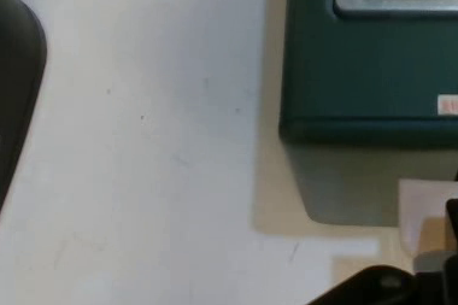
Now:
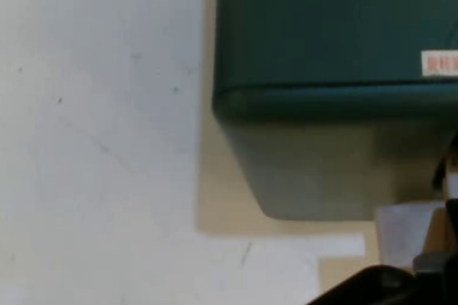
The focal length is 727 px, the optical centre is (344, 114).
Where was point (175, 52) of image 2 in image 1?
[238, 78]
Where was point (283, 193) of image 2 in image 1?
[328, 201]
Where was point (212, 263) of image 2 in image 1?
[265, 258]
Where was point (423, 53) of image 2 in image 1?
[439, 97]
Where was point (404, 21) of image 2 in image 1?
[425, 71]
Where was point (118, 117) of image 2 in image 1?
[189, 132]
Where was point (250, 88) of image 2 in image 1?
[307, 120]
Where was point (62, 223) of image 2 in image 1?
[141, 220]
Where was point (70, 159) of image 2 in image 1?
[149, 167]
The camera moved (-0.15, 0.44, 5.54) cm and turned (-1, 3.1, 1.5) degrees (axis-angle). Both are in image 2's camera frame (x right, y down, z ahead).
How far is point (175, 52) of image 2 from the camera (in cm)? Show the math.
In image 1: (238, 78)
Lens distortion: small
Corrected for the turn = (238, 78) rotated by (1, -3.1, -1.5) degrees = (196, 68)
Parallax in x = 196 − 175 = 21 px
Pixels from centre = 196 − 344 = -148 px
Depth = (focal length × move right − pixels from centre × move ahead) / parallax = (727 × (-0.15) − (-148) × 5.54) / 21 = (-109.05 − (-819.92)) / 21 = 710.87 / 21 = 33.9 cm
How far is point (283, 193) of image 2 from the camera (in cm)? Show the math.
In image 1: (328, 201)
Lens distortion: small
Corrected for the turn = (328, 201) rotated by (1, -3.1, -1.5) degrees = (291, 189)
Parallax in x = 291 − 283 = 8 px, too small to triangulate
Estimated depth ≈ 25.2 cm
